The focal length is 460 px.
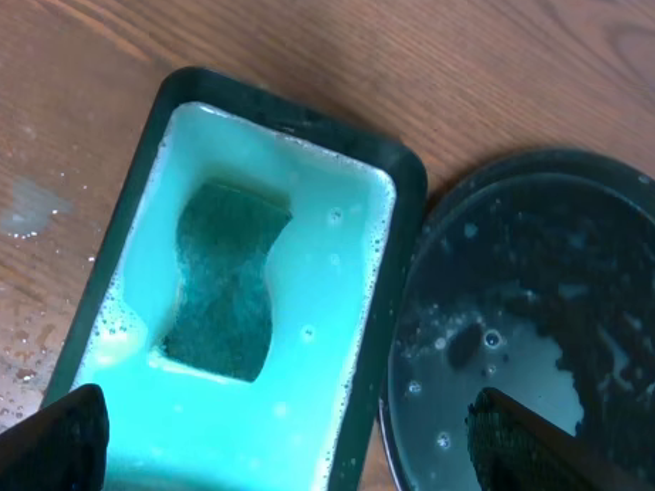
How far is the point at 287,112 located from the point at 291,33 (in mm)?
82

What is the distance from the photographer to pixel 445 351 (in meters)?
0.347

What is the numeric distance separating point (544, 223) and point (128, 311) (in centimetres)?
32.7

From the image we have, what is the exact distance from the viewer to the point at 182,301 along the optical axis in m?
0.273

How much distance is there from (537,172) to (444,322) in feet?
0.493

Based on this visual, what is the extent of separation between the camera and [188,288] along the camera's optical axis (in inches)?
10.80

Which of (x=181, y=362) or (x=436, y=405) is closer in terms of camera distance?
(x=181, y=362)

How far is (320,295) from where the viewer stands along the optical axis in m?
0.310

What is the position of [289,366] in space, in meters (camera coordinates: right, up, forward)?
(-0.025, -0.078, 0.297)

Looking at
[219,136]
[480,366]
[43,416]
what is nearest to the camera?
[43,416]

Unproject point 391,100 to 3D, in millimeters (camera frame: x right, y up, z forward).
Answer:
(50, 115, 370)

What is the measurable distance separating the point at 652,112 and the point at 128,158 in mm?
473

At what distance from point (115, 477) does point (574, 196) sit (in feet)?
1.322

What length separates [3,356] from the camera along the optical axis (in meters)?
0.258

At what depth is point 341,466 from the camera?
302 mm

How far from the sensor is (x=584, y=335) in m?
0.391

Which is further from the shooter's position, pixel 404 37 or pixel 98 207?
pixel 404 37

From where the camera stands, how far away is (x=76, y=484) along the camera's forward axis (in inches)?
3.14

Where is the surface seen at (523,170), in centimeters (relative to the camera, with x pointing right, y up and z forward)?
(15.7, 6.0, 38.6)

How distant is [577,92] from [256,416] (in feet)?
1.291

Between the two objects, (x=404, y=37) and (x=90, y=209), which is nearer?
(x=90, y=209)

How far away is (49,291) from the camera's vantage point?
0.271 metres

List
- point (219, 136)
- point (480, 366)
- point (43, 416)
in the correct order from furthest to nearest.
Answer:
point (480, 366) → point (219, 136) → point (43, 416)
